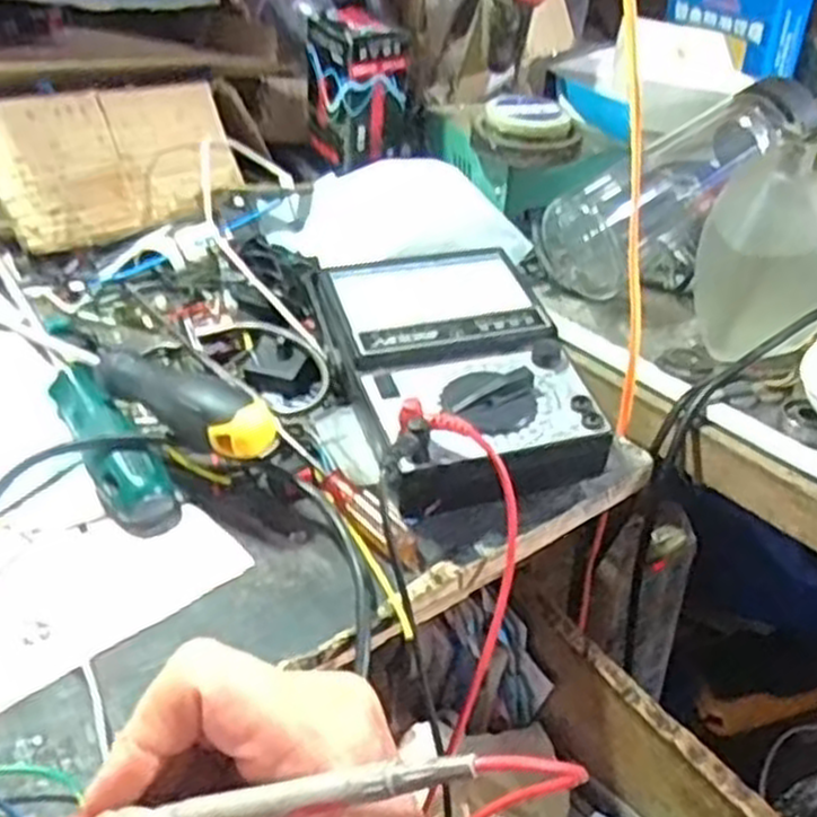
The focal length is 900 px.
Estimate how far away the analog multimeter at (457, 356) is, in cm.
46.8
